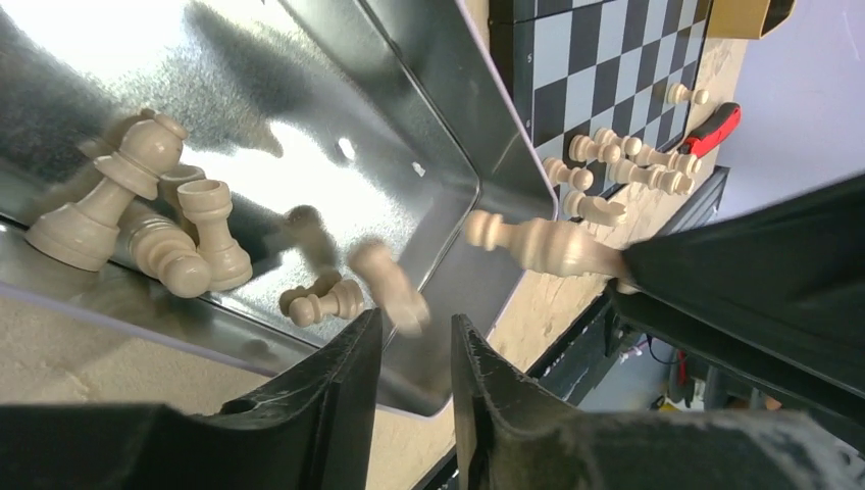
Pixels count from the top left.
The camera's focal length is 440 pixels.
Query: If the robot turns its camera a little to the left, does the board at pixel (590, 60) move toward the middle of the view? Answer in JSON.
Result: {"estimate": "no"}
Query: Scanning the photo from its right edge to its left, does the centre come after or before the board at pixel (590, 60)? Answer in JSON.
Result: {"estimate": "after"}
